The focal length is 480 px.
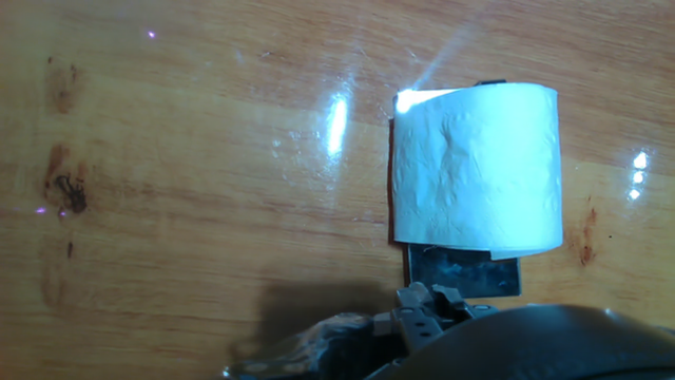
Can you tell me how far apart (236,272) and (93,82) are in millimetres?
197

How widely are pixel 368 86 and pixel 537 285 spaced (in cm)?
23.0

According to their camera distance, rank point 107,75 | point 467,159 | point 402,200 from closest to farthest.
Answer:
point 467,159, point 402,200, point 107,75

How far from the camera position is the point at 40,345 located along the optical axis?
39.4 cm

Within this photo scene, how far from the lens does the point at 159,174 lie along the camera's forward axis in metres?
0.402

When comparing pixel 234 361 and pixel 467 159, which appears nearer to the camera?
pixel 467 159

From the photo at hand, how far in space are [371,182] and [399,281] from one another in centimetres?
9.0

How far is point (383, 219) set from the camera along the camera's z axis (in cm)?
41.5

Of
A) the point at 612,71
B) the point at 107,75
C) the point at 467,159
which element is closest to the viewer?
the point at 467,159

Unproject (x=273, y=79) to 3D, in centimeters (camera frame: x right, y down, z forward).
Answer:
(-6.1, -9.7, 40.9)

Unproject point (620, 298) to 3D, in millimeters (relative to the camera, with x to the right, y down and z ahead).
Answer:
(248, 94, 430)

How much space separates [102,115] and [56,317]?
17.1 centimetres

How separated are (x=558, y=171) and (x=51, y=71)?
0.402 metres

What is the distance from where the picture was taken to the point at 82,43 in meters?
0.397

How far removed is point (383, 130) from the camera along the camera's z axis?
0.415 m

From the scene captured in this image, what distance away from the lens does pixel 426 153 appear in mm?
349

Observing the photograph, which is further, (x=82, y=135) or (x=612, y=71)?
(x=612, y=71)

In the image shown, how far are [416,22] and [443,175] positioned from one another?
0.158m

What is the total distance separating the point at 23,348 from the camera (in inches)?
15.45

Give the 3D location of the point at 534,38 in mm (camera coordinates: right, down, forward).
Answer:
(168, -137, 425)

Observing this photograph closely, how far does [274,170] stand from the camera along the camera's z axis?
409 mm

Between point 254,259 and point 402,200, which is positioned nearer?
point 402,200

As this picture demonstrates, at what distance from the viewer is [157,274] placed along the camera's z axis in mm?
401
